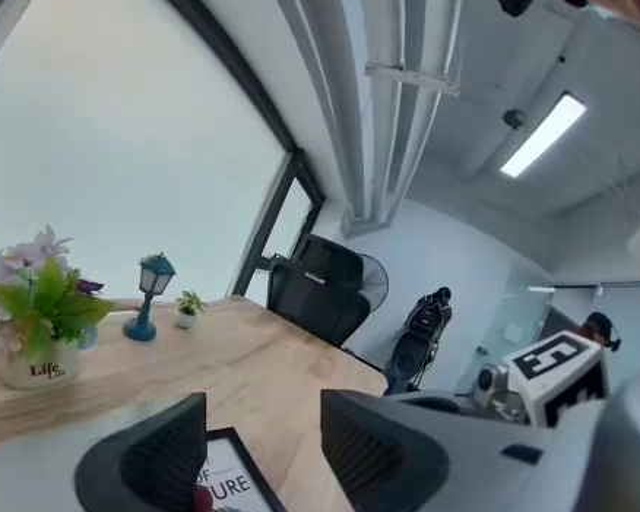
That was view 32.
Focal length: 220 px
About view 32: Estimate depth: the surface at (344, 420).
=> Approximately 7 centimetres.
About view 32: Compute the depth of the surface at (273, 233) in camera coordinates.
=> 175 centimetres.
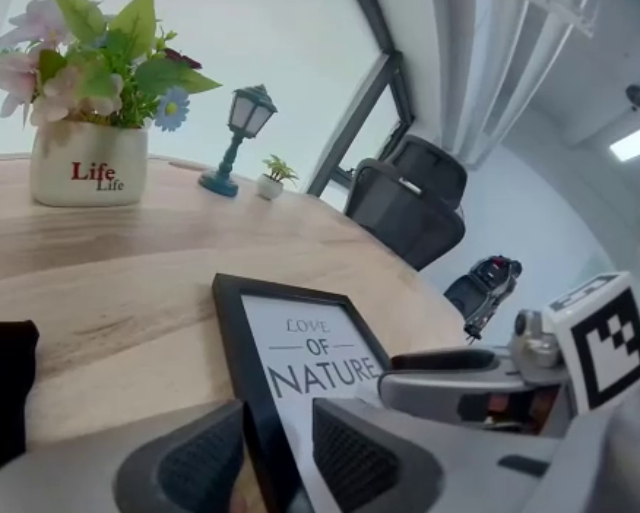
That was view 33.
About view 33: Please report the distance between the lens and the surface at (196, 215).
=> The depth is 24 centimetres.
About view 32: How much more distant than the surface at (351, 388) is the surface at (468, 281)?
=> That's about 221 centimetres.
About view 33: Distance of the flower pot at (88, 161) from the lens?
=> The camera is 12 centimetres from the flower pot at (88, 161).
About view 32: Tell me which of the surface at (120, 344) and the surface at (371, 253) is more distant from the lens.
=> the surface at (371, 253)
